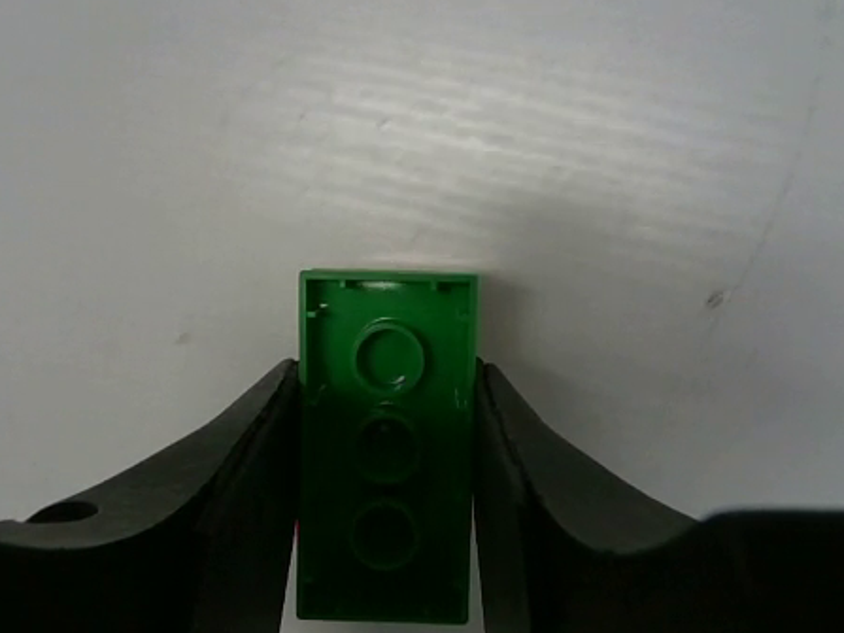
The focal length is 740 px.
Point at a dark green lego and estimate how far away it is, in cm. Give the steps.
Pixel: (386, 335)
Endpoints: (385, 620), (389, 272)
Apparent span = sqrt((389 - 385)**2 + (620 - 272)**2) = 348 px
Actual span ~ 6.3 cm
Distance from the camera = focal length * actual span / apparent span = 740 * 6.3 / 348 = 13.4 cm
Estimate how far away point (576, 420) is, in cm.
16.8
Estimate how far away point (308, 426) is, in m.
0.134
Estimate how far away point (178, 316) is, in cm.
17.9
